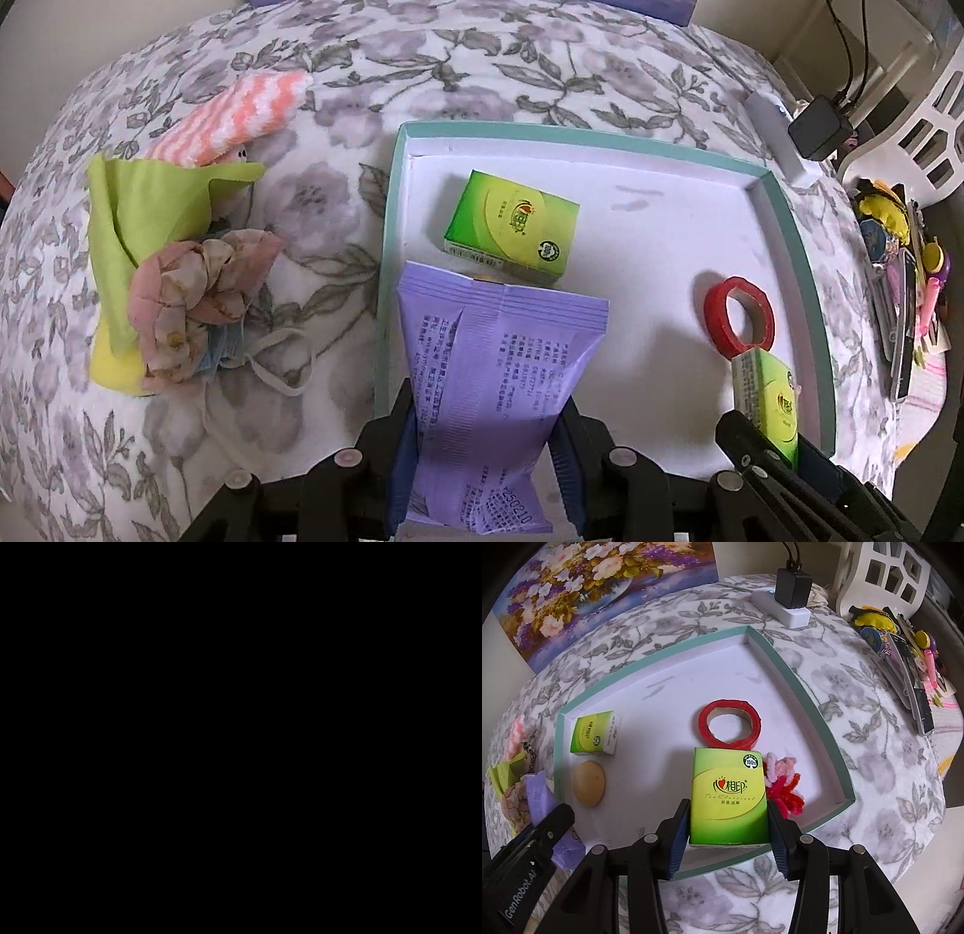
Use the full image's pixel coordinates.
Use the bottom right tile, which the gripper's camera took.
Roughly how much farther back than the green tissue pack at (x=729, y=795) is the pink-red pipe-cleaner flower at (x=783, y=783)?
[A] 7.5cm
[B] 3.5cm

B

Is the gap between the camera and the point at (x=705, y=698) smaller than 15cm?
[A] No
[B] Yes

A

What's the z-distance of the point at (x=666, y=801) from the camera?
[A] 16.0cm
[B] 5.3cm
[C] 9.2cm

A

